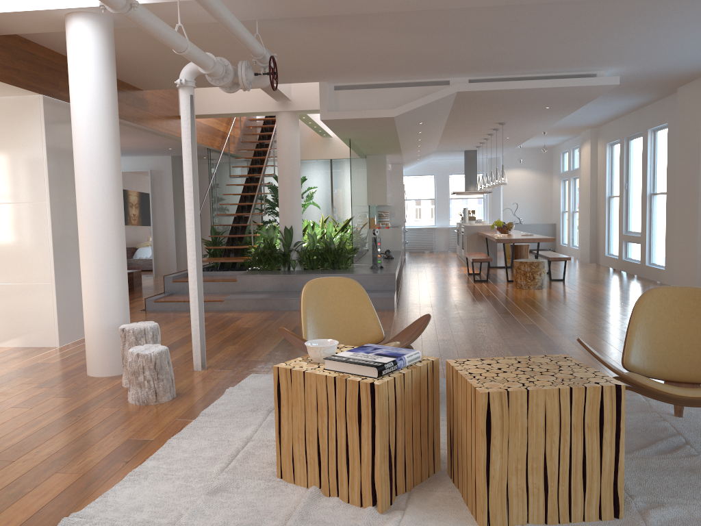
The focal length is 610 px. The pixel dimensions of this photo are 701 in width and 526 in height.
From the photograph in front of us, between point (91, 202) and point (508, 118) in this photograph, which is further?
point (508, 118)

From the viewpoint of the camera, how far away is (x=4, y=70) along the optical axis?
16.0ft

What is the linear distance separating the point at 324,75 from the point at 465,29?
6.79 ft

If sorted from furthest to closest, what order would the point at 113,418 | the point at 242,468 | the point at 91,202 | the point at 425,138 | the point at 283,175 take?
the point at 425,138 > the point at 283,175 > the point at 91,202 > the point at 113,418 > the point at 242,468

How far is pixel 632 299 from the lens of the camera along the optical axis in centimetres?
753

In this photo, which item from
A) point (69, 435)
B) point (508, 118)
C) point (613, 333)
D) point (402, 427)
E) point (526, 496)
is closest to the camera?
point (526, 496)

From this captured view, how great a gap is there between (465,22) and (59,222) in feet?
13.2

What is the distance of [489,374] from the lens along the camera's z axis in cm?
241

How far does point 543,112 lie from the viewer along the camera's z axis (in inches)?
345

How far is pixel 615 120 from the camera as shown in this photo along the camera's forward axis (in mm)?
11022

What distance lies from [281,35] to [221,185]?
18.8 ft

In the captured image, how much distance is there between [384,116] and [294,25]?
91.3 inches

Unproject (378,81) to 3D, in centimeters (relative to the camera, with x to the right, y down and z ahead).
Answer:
(34, -216, 723)

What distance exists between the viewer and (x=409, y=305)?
747 centimetres

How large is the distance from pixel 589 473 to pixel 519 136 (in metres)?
10.2

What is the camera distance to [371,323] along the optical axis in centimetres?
397

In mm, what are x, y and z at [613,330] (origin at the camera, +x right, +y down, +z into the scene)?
(2475, 634, 5708)

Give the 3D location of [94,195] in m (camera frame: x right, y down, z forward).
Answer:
(-1.85, -0.49, 4.38)

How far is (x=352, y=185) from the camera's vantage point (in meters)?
9.26

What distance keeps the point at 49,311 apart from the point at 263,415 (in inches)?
121

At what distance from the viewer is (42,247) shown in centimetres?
551

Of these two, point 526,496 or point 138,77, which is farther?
point 138,77

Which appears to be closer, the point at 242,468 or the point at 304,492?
the point at 304,492
